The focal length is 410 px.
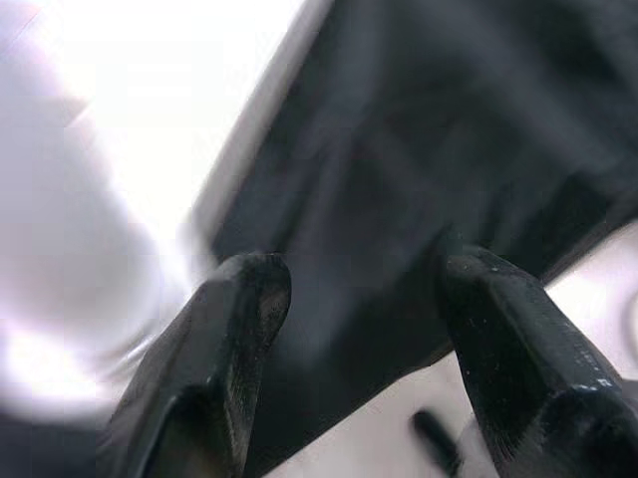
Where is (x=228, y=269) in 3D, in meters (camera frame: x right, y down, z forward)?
(-0.019, 0.006, 0.082)

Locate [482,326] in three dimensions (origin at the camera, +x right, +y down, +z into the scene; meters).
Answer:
(0.029, 0.016, 0.073)

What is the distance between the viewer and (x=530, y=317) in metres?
0.064

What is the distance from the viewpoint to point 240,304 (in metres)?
0.071

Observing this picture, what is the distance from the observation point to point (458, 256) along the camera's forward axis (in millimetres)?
90

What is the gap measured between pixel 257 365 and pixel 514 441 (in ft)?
0.149

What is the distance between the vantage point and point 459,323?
0.276ft

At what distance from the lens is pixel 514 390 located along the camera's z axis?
63mm

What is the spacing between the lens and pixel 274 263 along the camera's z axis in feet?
0.309

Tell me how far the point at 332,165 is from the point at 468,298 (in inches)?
5.92

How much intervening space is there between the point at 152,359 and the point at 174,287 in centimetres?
11.5

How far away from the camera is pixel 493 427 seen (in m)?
0.069

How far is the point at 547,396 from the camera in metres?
0.056

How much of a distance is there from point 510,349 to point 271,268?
5.0cm

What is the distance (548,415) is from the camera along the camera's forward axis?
5.7 cm

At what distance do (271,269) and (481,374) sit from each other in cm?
4.7

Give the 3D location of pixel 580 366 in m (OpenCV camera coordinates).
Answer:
(0.036, 0.018, 0.057)
